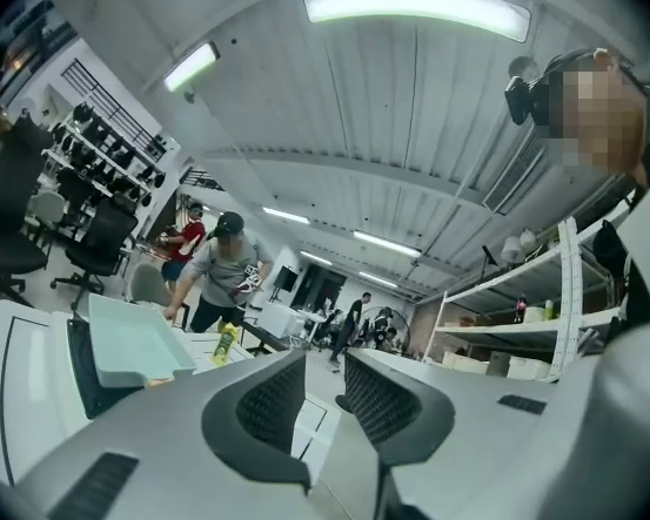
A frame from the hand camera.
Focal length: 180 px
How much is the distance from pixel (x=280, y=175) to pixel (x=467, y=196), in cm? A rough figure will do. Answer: 305
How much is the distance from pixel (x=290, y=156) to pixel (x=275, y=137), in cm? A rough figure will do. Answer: 37
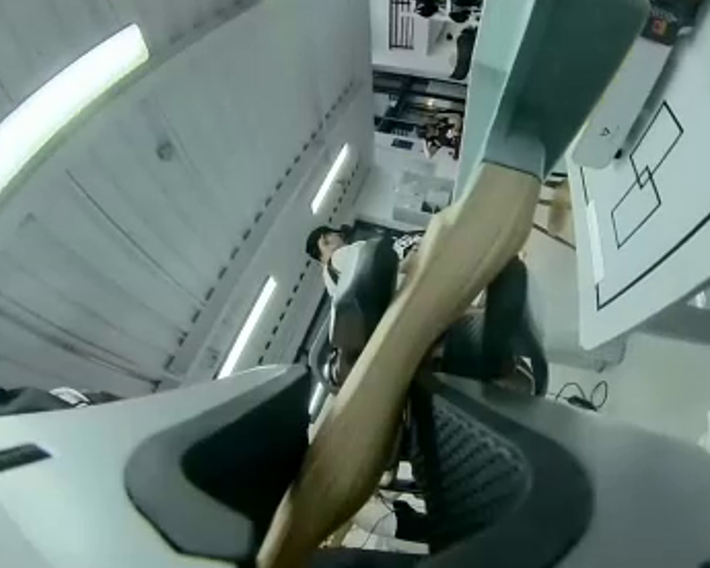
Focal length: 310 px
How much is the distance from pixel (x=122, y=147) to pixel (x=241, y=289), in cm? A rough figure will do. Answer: 189
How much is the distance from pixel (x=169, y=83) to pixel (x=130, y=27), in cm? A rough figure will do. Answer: 75
